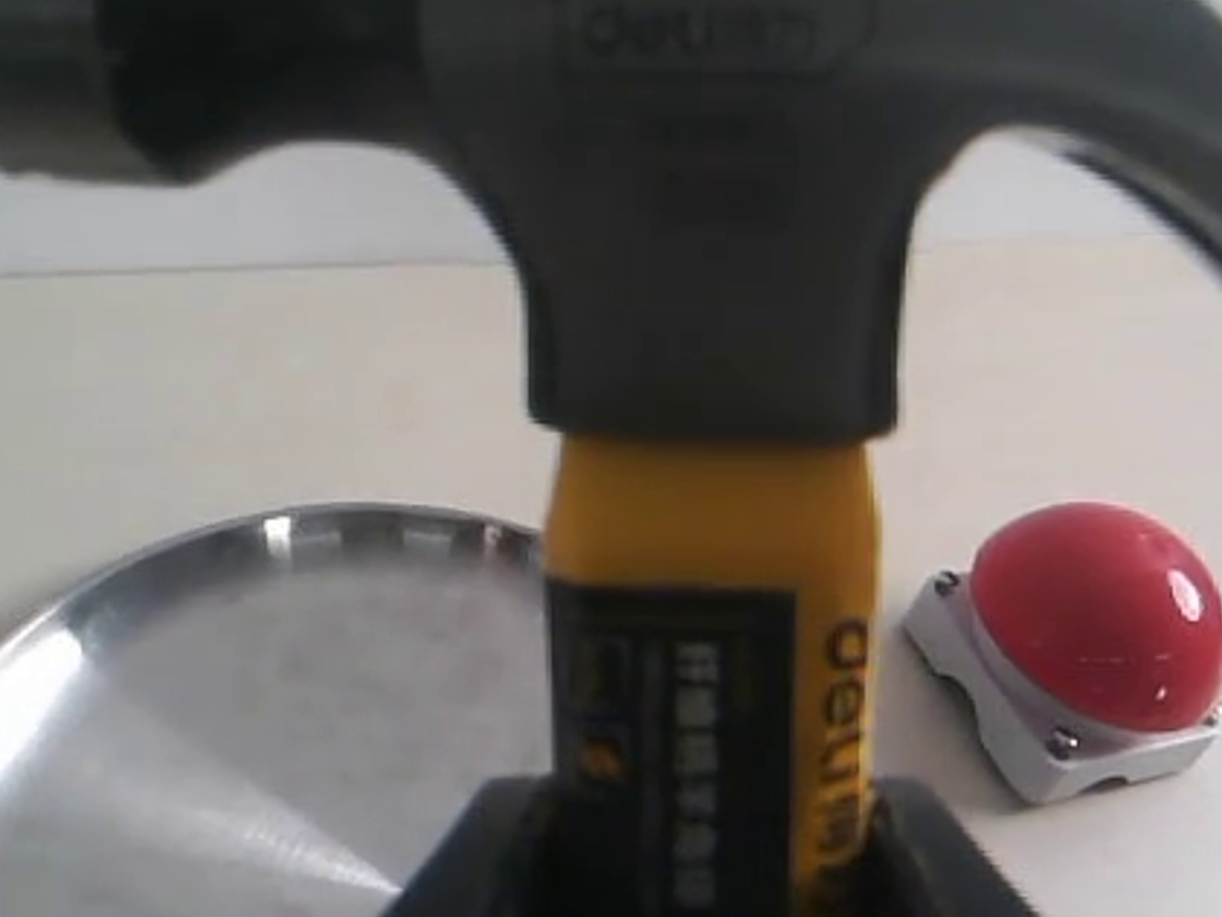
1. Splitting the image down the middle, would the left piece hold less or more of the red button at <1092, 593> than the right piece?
less
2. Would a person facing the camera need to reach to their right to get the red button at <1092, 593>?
no
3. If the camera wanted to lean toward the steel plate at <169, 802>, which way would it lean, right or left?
left
